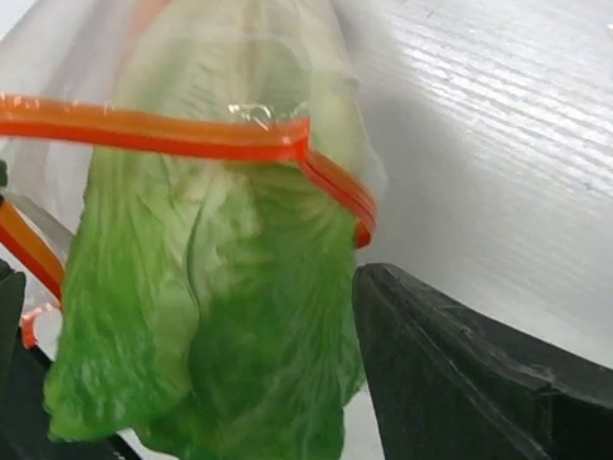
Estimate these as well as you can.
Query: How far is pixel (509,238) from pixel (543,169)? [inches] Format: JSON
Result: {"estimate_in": 1.3}
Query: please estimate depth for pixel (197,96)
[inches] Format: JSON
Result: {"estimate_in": 8.4}
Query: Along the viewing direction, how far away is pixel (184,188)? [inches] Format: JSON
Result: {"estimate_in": 7.7}
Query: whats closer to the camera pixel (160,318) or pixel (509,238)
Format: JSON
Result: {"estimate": "pixel (160,318)"}
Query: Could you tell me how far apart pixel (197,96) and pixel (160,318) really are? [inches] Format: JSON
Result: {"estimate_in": 3.0}
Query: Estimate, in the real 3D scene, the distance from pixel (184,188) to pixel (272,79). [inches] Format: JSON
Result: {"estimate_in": 2.2}
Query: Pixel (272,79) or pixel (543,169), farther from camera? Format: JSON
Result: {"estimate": "pixel (543,169)"}
